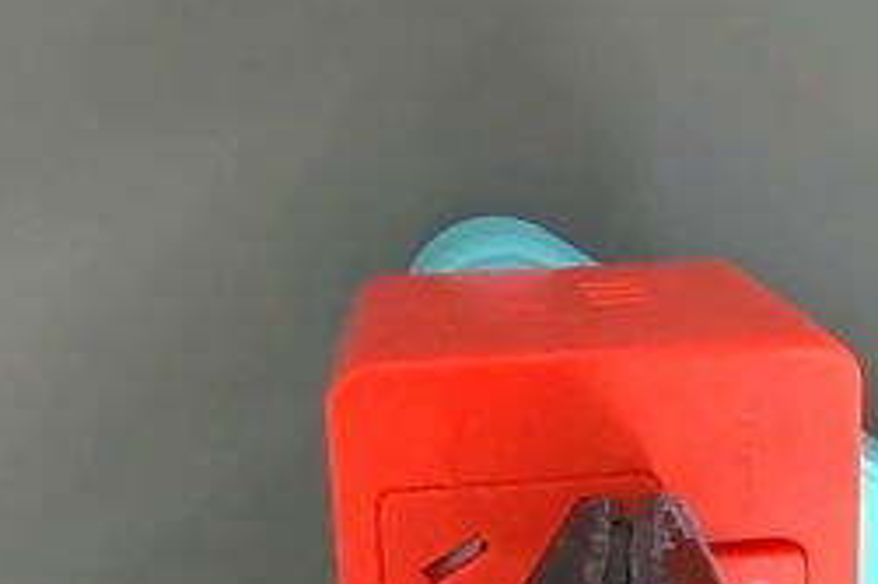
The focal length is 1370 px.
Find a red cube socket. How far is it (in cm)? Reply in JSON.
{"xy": [498, 396], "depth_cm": 14.2}
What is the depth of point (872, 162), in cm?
25.2
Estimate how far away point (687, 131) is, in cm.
23.9
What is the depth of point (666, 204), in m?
0.241
